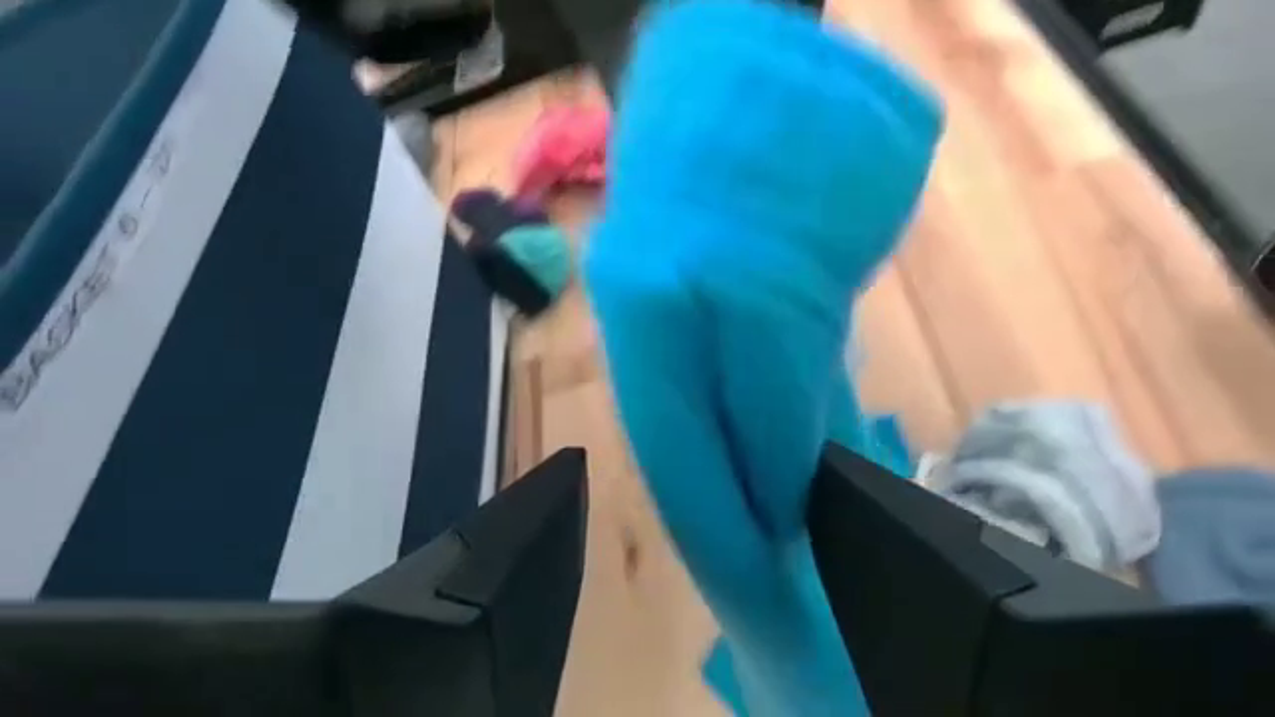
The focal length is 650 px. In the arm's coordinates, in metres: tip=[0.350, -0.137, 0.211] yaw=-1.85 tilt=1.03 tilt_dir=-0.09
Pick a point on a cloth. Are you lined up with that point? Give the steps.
Cloth: at (1042, 469)
Where the gripper would land if lowered vertically: (702, 477)
Offset right in the image ~ 0.103 m
Offset up in the image ~ 0.070 m
Image right, in the arm's axes = (cos(yaw), sin(yaw)) = (cos(-1.85), sin(-1.85)) = (-0.276, -0.961)
Image up, in the arm's axes = (-sin(yaw), cos(yaw)) = (0.961, -0.276)
Move = offset right * image right + offset up * image up = 0.103 * (-0.276, -0.961) + 0.070 * (0.961, -0.276) = (0.039, -0.118) m
Goal = tip + move = (0.350, -0.137) + (0.039, -0.118) = (0.389, -0.255) m
Length of the move = sqrt(0.039**2 + (-0.118)**2) = 0.124 m
Lined up (within 0.02 m)? 0.124 >= 0.02, so no
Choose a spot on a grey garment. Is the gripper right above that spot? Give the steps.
Grey garment: at (1210, 566)
Where the gripper would land if lowered vertically: (702, 477)
Offset right in the image ~ 0.151 m
Offset up in the image ~ 0.033 m, ignoring height (the point only appears below the landing spot because of the viewpoint)
Image right, in the arm's axes = (cos(yaw), sin(yaw)) = (cos(-1.85), sin(-1.85)) = (-0.276, -0.961)
Image up, in the arm's axes = (-sin(yaw), cos(yaw)) = (0.961, -0.276)
Move = offset right * image right + offset up * image up = 0.151 * (-0.276, -0.961) + 0.033 * (0.961, -0.276) = (-0.010, -0.154) m
Goal = tip + move = (0.350, -0.137) + (-0.010, -0.154) = (0.340, -0.291) m
Length of the move = sqrt((-0.010)**2 + (-0.154)**2) = 0.154 m
Lined up (within 0.02 m)? 0.154 >= 0.02, so no
